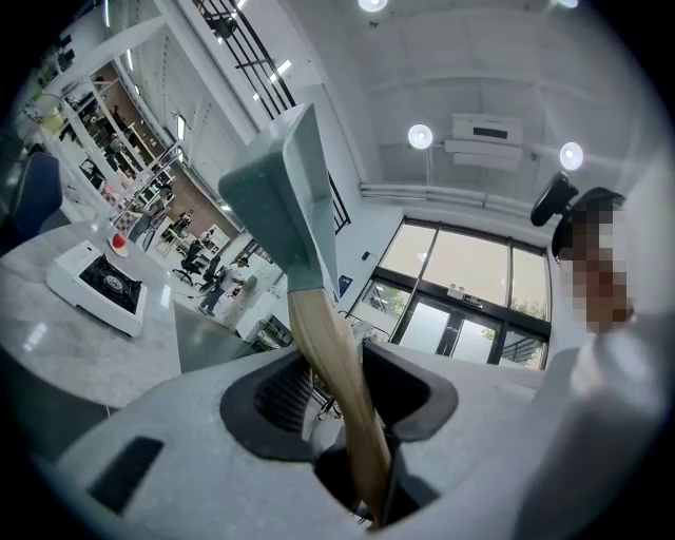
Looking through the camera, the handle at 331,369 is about 8 centimeters away.
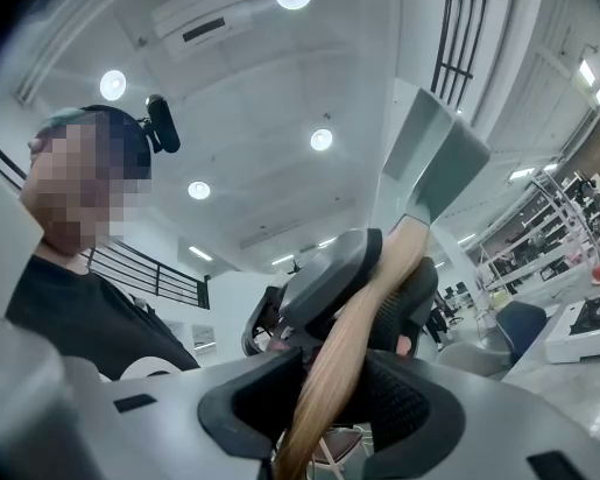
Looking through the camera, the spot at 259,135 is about 367 centimeters away.
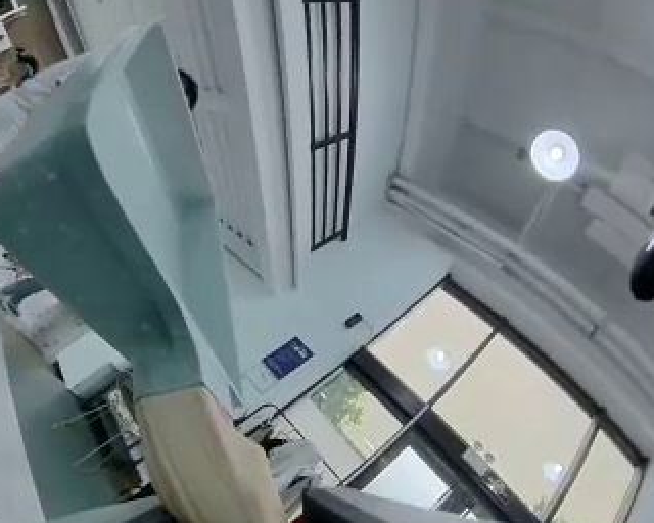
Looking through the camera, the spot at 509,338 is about 346 centimeters away.
